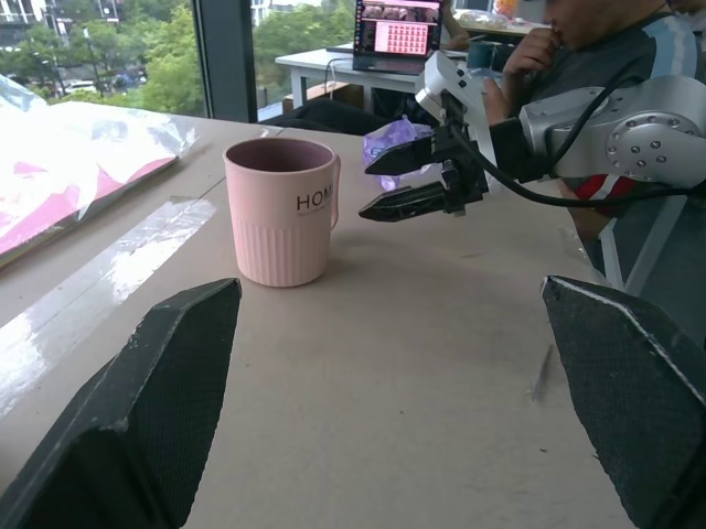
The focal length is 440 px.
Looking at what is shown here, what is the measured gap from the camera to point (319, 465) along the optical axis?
22.4 centimetres

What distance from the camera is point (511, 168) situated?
0.344m

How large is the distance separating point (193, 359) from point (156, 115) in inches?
24.69

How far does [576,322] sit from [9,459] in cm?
27.0

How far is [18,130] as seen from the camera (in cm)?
52.1

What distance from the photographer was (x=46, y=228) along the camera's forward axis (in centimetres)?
39.4

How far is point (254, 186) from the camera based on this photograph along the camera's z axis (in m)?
0.299

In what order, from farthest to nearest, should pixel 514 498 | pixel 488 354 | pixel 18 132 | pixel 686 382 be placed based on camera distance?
pixel 18 132, pixel 488 354, pixel 514 498, pixel 686 382

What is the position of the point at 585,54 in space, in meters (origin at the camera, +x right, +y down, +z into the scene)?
(0.461, -0.426, 0.860)

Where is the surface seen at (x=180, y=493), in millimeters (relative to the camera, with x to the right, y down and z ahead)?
(-28, 37, 69)

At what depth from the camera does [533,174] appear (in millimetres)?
347

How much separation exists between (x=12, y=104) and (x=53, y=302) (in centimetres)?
41.9

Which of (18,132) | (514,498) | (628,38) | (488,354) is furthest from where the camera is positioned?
(628,38)

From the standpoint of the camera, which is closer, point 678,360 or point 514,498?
point 678,360

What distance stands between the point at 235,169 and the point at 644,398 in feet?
0.907

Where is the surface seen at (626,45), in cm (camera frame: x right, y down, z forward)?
(51.2, -41.8, 80.9)

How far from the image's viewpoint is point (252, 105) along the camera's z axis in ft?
3.231

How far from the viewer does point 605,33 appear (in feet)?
2.709

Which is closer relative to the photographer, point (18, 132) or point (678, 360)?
point (678, 360)

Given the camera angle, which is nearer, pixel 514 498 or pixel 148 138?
pixel 514 498

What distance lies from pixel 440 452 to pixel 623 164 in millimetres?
245

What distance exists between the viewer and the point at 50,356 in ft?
0.902

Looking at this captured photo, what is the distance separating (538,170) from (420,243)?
0.407 ft
